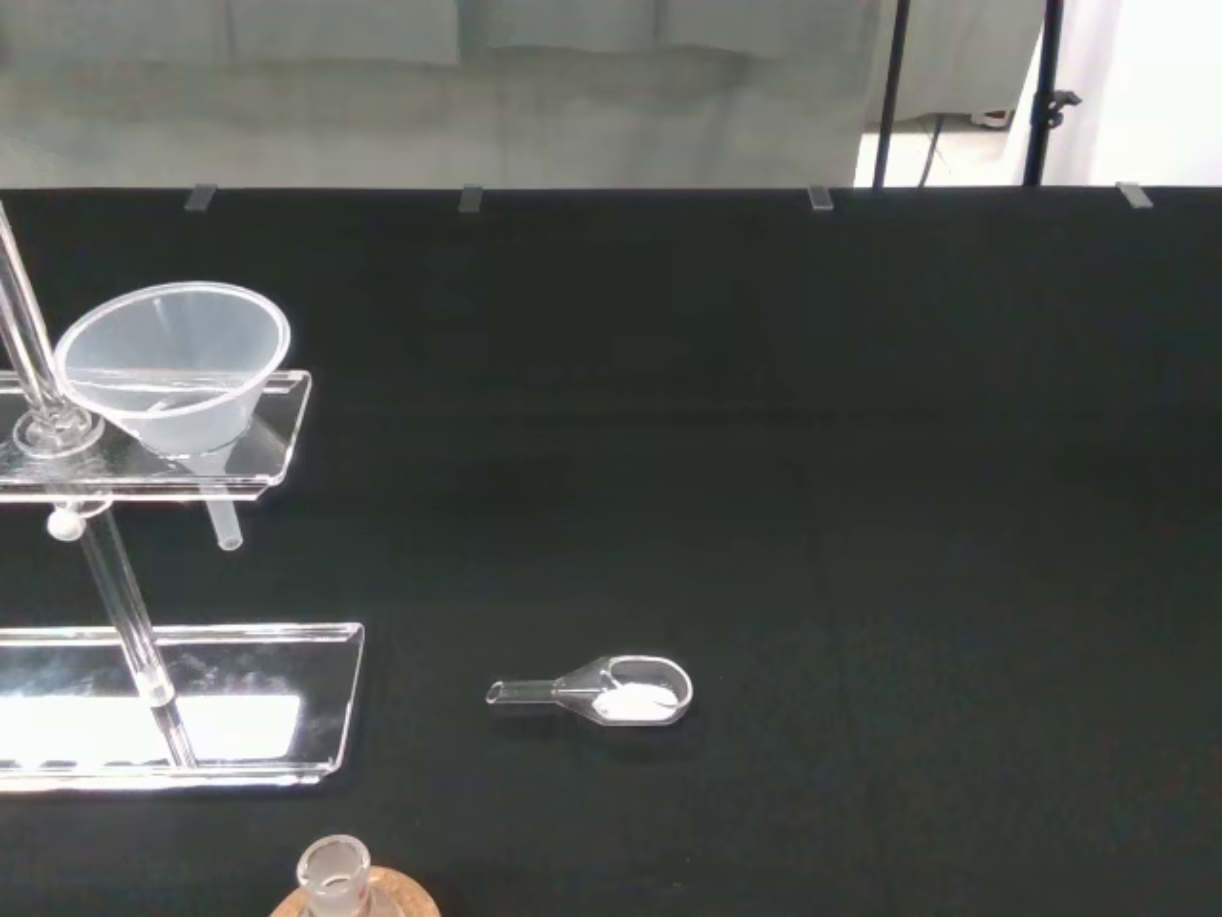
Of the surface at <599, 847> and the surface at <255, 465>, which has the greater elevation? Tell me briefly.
It's the surface at <255, 465>.

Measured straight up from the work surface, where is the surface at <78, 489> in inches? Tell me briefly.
It's 7.0 inches up.

